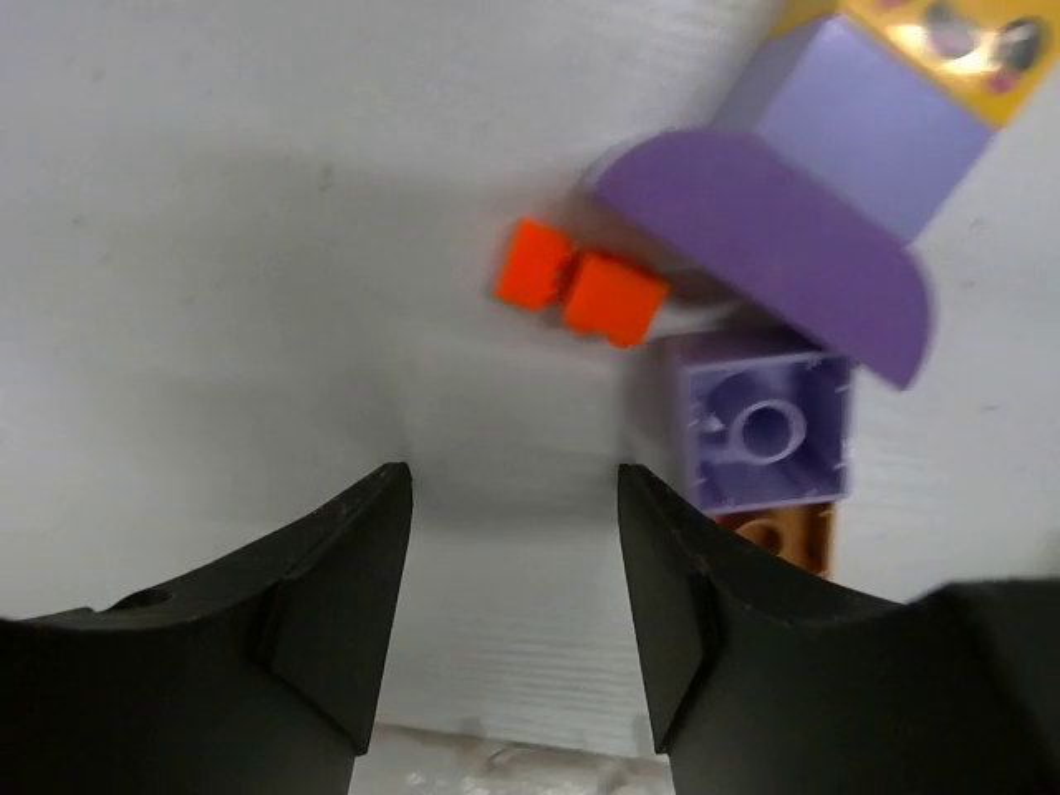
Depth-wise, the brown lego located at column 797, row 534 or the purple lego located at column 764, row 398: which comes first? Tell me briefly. I'd say the purple lego.
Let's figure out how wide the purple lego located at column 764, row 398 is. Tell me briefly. 3.1 cm wide.
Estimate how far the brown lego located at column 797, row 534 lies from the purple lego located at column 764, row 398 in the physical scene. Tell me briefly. Best guess: 4.2 cm.
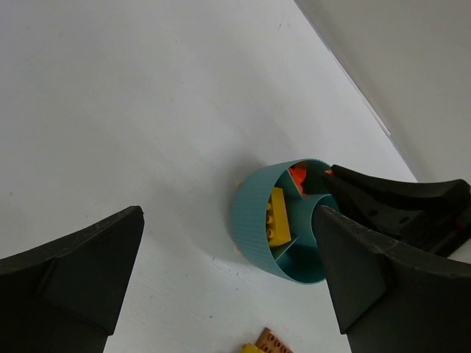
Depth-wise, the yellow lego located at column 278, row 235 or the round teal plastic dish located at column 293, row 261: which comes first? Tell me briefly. I'd say the yellow lego.
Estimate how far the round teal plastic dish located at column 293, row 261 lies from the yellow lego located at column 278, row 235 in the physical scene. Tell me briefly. Best guess: 11.6 cm.
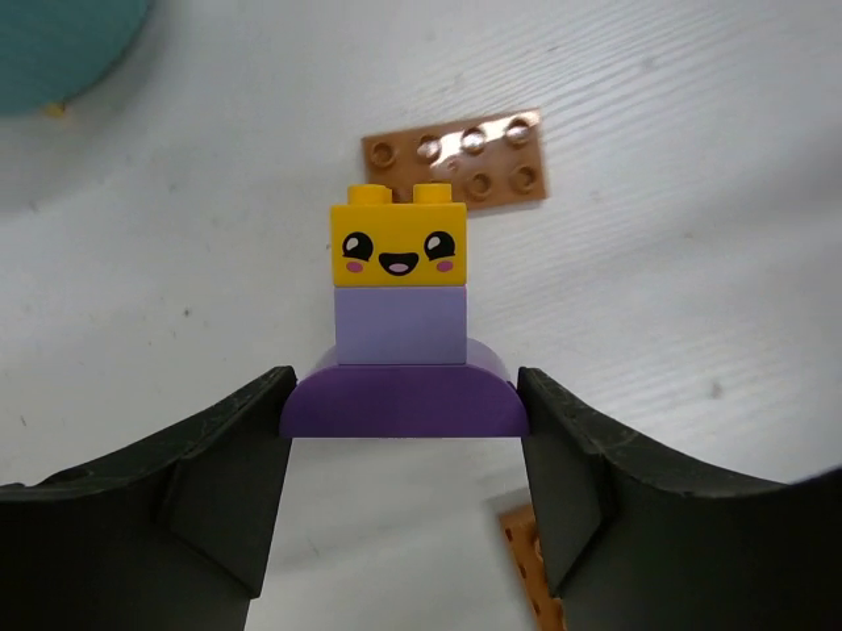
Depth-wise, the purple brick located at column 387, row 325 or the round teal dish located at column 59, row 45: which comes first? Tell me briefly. I'd say the purple brick.
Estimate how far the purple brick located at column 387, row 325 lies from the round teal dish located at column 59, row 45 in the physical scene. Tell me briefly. Best guess: 13.8 cm.
